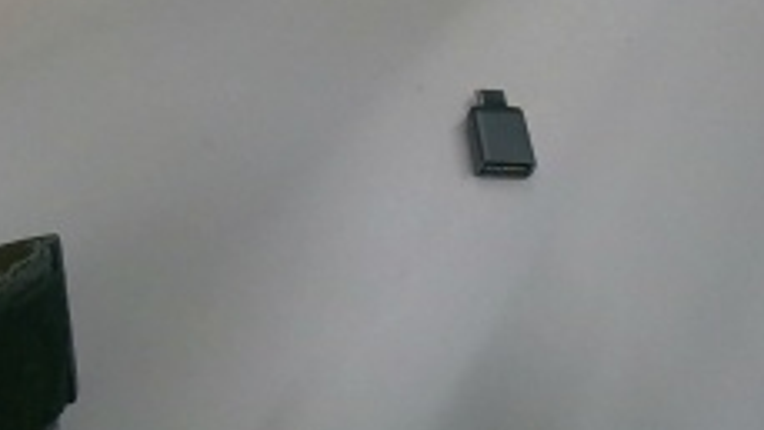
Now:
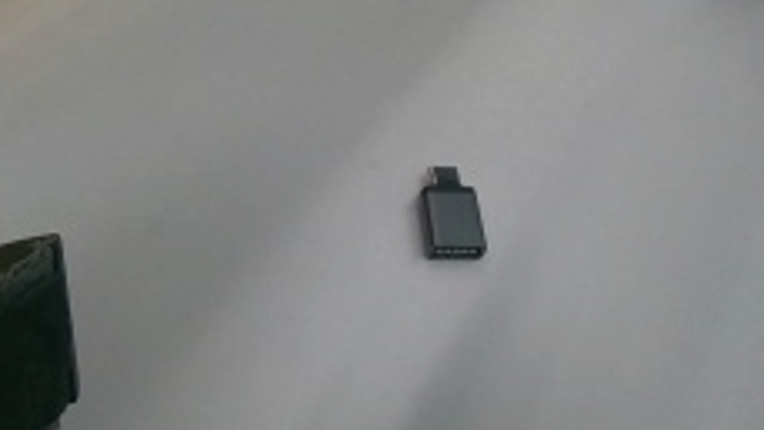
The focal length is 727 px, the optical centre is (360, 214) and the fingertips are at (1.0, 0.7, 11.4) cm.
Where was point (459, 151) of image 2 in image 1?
[504, 78]
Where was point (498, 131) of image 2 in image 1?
[542, 61]
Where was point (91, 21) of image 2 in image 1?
out of view
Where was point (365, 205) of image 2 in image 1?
[411, 125]
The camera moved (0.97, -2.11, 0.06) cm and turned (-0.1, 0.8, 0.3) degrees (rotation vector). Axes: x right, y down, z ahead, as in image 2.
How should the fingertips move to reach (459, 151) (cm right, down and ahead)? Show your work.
Match in image 1: (504, 78)
Lens distortion: small
Without the rotation = (504, 78) rotated by (0.1, -0.8, -0.3) degrees = (493, 76)
Shift in y = 76 - 151 = -75 px
Pixels from centre = 76 - 214 = -138 px
Depth = (focal length · move down - pixels from centre · move ahead) / shift = (727 · (-2.11) - (-138) · 0.06) / (-75) = (-1533.97 - (-8.28)) / (-75) = -1525.69 / (-75) = 20.3 cm
Right of the camera = (x - centre x) · depth / focal length = (459 - 360) · 20.3 / 727 = 2.8 cm
Down from the camera = (y - centre y) · depth / focal length = (151 - 214) · 20.3 / 727 = -1.8 cm
Offset = (right, down, depth) - fingertips = (2.8, -1.8, 20.3) - (1.0, 0.7, 11.4) = (1.8, -2.5, 8.9) cm
Between the fingers? no
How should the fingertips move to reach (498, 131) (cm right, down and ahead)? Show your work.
Match in image 1: (542, 61)
Lens distortion: small
Without the rotation = (542, 61) rotated by (0.1, -0.8, -0.3) degrees = (531, 59)
Shift in y = 59 - 131 = -72 px
Pixels from centre = 59 - 214 = -155 px
Depth = (focal length · move down - pixels from centre · move ahead) / shift = (727 · (-2.11) - (-155) · 0.06) / (-72) = (-1533.97 - (-9.3)) / (-72) = -1524.67 / (-72) = 21.2 cm
Right of the camera = (x - centre x) · depth / focal length = (498 - 360) · 21.2 / 727 = 4.0 cm
Down from the camera = (y - centre y) · depth / focal length = (131 - 214) · 21.2 / 727 = -2.4 cm
Offset = (right, down, depth) - fingertips = (4.0, -2.4, 21.2) - (1.0, 0.7, 11.4) = (3.0, -3.1, 9.8) cm
Between the fingers? no
